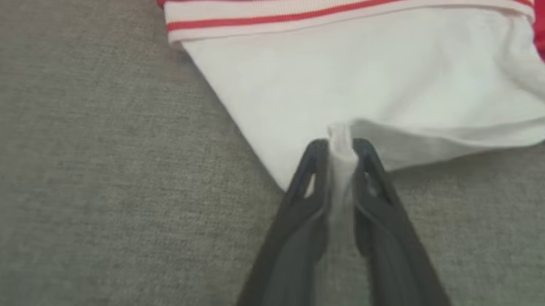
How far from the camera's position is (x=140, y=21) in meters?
0.176

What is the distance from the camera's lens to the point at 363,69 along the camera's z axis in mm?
141

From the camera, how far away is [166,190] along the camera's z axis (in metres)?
0.134

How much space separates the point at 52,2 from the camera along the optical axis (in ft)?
0.604

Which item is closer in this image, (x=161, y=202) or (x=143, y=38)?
(x=161, y=202)

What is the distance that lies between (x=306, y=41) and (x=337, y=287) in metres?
0.097

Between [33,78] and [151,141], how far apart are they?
5.8 cm

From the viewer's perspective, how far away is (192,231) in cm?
12.7

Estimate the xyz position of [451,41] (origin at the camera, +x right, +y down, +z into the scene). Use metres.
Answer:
(0.071, -0.045, 0.134)

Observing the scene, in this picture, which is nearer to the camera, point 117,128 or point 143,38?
point 117,128

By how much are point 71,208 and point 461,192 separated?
13.5 centimetres

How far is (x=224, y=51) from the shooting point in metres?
0.152

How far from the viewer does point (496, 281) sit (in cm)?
11.6

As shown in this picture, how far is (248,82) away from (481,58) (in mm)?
93

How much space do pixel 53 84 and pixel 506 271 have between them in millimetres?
184

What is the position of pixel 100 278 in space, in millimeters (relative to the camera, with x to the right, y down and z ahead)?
(-50, 37, 122)

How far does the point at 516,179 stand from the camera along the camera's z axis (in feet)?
0.434

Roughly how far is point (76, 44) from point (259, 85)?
8.3 cm

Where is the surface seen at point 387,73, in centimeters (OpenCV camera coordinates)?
(4.5, -3.1, 13.7)

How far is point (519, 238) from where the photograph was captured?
4.79 inches
